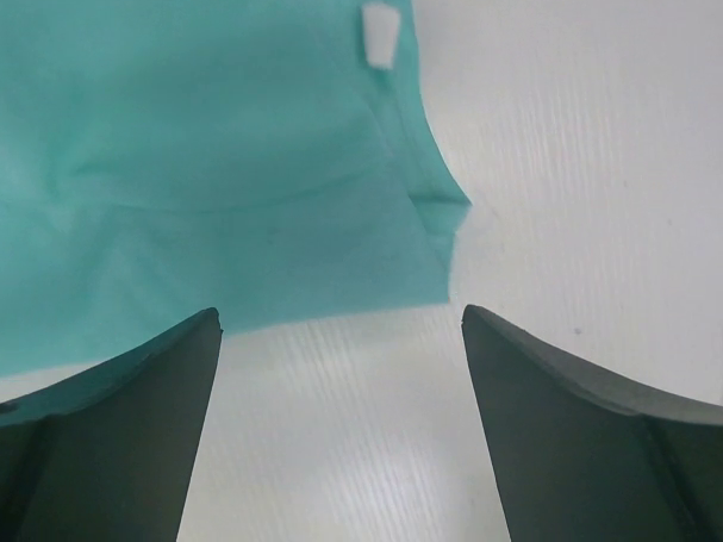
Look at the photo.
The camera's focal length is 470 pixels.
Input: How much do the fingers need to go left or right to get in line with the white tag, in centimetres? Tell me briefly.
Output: Close to 1.7 centimetres to the right.
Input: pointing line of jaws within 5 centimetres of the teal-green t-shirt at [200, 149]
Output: No.
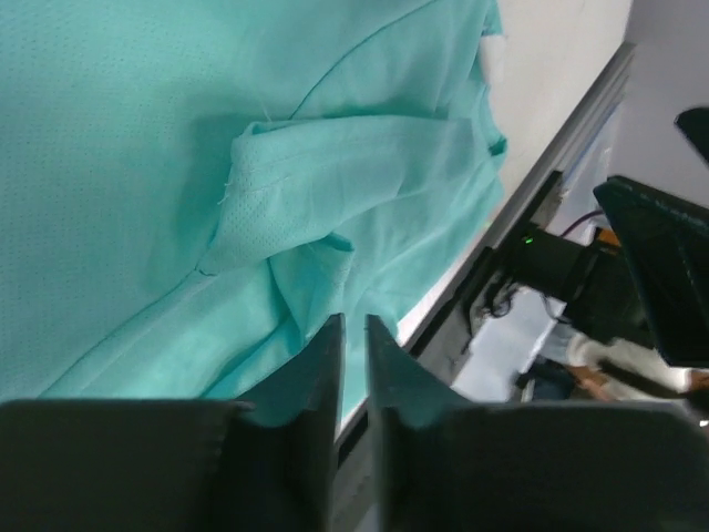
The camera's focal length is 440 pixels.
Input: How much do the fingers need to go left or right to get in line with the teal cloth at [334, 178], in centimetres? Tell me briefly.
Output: Close to 0.6 centimetres to the left.
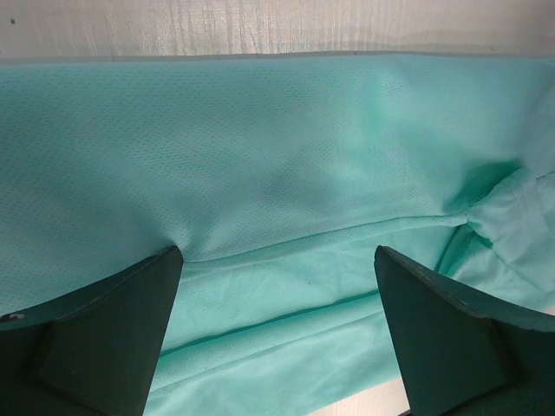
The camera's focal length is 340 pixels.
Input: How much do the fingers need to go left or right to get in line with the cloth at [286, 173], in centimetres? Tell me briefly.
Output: Close to 0.4 centimetres to the right.
